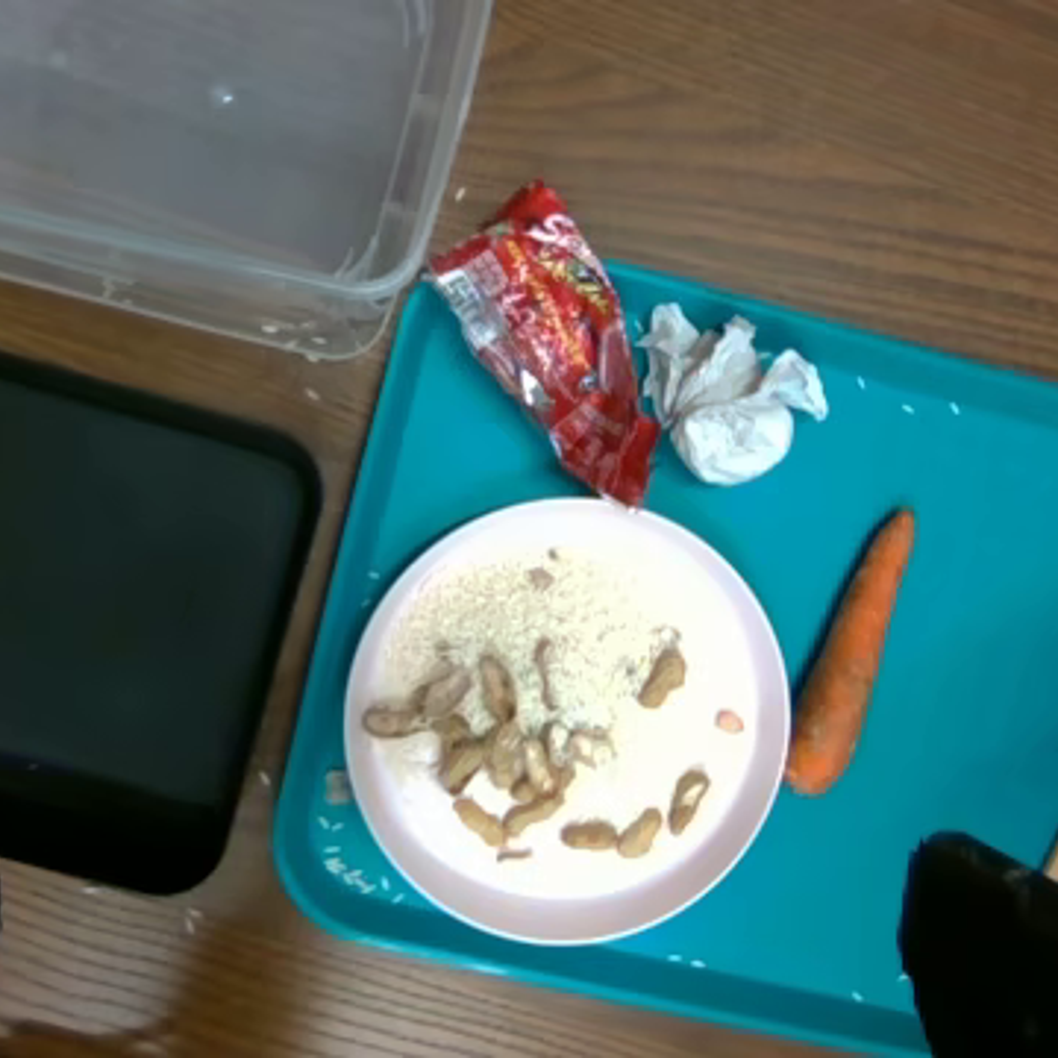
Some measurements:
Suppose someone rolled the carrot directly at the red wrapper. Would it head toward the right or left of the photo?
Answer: Left.
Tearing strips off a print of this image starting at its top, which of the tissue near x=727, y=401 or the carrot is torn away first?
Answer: The tissue.
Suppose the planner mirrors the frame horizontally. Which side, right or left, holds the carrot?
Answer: Left.
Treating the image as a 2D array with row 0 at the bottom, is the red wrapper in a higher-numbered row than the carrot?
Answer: Yes.
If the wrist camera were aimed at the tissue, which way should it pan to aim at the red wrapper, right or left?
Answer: Left.
